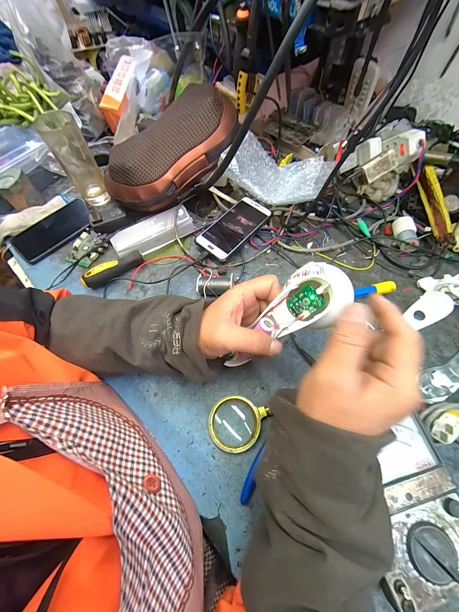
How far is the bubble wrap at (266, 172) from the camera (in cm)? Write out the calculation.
Edge pixels: (232, 158), (320, 189)
Real size parallel to the image plane ≈ 16.5 cm
Size in pixels = √((320 - 232)² + (189 - 158)²) = 93 px
Focal length ≈ 240 px
Depth = focal length × real size / size in pixels = 240 × 16.5 / 93 = 42.6 cm
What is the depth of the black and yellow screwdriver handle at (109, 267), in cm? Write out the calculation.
Edge pixels: (84, 284), (140, 253)
Real size parallel to the image plane ≈ 11.5 cm
Size in pixels = √((140 - 84)² + (284 - 253)²) = 64 px
Depth = focal length × real size / size in pixels = 240 × 11.5 / 64 = 43.1 cm
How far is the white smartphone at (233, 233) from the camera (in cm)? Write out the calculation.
Edge pixels: (208, 252), (260, 203)
Real size parallel to the image plane ≈ 14.0 cm
Size in pixels = √((260 - 208)² + (252 - 203)²) = 71 px
Depth = focal length × real size / size in pixels = 240 × 14.0 / 71 = 47.3 cm
